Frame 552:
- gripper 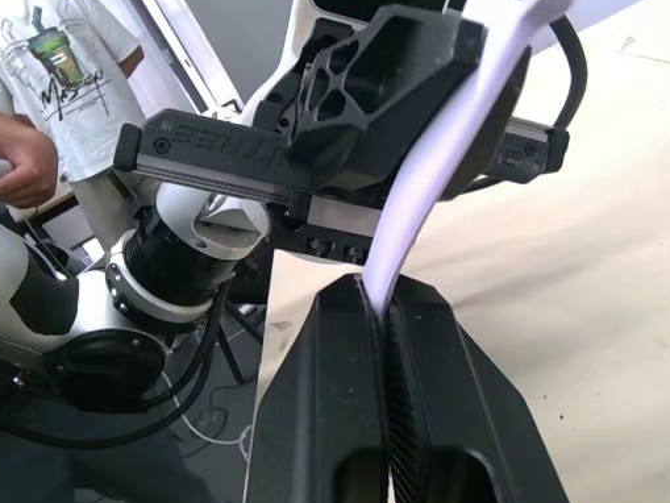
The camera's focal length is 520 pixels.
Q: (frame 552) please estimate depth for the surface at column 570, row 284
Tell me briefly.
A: Close to 28.2 centimeters.
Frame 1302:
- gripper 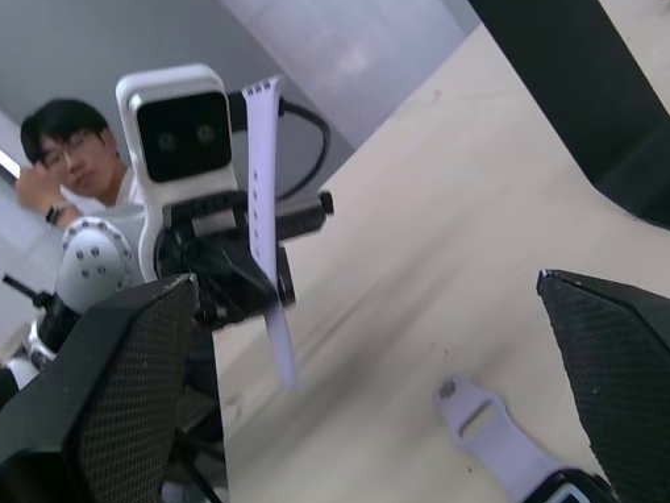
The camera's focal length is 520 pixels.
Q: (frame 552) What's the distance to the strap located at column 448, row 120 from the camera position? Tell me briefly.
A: 7.3 centimeters, roughly.
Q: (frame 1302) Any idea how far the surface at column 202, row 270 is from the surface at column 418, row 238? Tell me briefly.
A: Roughly 22.0 centimeters.
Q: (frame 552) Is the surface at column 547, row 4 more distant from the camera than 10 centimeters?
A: no
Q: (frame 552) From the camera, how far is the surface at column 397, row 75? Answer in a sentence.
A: The surface at column 397, row 75 sits about 8.1 centimeters away.
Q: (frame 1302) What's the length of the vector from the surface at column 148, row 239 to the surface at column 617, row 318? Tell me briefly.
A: roughly 21.2 centimeters
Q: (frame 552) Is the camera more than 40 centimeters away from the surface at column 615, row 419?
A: no
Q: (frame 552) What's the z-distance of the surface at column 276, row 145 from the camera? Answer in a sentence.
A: Its depth is about 12.3 centimeters.
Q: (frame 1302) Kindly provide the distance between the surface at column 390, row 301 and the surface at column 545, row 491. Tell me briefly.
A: About 19.4 centimeters, straight-line.
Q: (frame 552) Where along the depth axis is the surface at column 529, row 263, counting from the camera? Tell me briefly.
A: Close to 31.1 centimeters.
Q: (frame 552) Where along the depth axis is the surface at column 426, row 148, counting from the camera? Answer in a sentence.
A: The depth is 7.7 centimeters.
